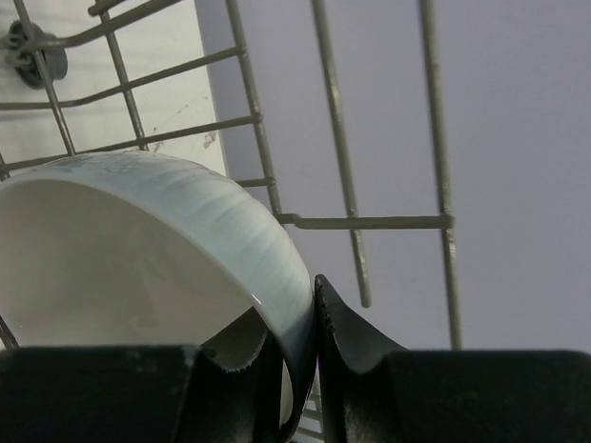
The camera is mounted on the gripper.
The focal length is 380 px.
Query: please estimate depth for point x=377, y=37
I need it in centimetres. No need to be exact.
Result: That's 33cm.
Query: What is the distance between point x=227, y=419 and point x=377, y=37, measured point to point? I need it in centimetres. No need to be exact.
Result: Estimated: 35cm.
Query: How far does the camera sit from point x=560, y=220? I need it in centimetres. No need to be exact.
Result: Point x=560, y=220 sits about 31cm away.
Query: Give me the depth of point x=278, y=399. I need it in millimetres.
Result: Close to 100mm.
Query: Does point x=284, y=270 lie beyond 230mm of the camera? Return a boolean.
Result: False
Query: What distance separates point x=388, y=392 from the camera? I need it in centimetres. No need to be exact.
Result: The camera is 4cm from point x=388, y=392.
